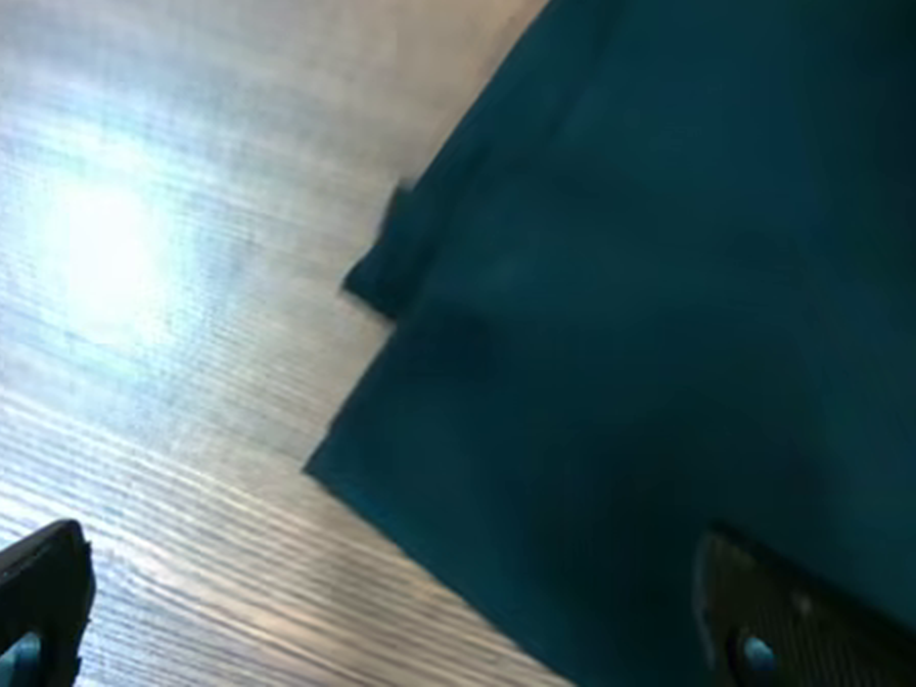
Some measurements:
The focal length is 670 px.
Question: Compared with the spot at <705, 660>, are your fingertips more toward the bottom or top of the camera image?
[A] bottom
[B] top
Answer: [B]

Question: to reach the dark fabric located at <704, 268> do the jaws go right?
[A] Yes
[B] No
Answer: [A]

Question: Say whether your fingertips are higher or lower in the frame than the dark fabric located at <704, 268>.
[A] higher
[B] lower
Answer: [B]

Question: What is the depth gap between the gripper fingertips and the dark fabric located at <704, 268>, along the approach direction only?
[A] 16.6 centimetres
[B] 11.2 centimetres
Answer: [B]

